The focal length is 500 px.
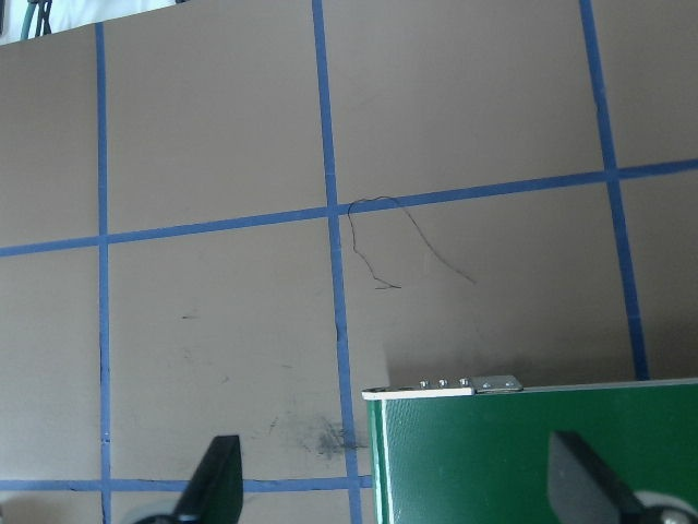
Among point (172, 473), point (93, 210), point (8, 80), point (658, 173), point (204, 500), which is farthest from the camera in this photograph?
point (8, 80)

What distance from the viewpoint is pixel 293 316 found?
18.26 inches

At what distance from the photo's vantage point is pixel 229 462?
0.131 m

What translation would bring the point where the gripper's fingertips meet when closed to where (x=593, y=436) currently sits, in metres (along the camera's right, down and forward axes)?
(0.151, 0.060, 0.182)

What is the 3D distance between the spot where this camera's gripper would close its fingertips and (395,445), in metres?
0.219

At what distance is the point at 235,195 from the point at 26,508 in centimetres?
37.2

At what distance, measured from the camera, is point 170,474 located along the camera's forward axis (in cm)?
47.0

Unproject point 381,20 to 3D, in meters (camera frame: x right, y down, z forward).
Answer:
(0.026, -0.228, 0.478)

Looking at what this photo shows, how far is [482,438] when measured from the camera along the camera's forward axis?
0.355 metres

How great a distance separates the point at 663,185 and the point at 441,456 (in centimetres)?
28.5

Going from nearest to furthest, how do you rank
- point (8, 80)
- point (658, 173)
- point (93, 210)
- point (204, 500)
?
1. point (204, 500)
2. point (658, 173)
3. point (93, 210)
4. point (8, 80)

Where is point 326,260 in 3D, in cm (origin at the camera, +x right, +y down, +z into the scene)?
(-2.5, -0.1, 46.3)

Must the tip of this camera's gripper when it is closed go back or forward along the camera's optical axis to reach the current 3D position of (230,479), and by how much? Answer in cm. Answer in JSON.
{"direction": "back", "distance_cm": 2.8}

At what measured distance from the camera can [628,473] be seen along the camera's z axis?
336mm

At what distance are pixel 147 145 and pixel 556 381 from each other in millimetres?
445

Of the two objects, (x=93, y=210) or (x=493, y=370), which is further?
(x=93, y=210)

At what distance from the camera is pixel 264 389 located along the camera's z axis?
1.515 ft

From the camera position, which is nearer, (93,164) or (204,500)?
(204,500)

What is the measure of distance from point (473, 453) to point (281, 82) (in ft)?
1.219

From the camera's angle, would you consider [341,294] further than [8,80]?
No

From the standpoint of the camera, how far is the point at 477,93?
17.81 inches

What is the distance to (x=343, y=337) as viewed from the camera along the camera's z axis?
0.453 m

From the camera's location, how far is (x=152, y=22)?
52.8 centimetres

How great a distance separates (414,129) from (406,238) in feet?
0.330

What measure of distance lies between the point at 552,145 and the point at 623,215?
0.271ft

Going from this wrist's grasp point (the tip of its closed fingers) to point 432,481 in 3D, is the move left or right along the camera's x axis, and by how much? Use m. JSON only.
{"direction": "right", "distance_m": 0.044}

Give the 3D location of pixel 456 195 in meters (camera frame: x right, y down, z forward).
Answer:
(0.091, -0.058, 0.447)
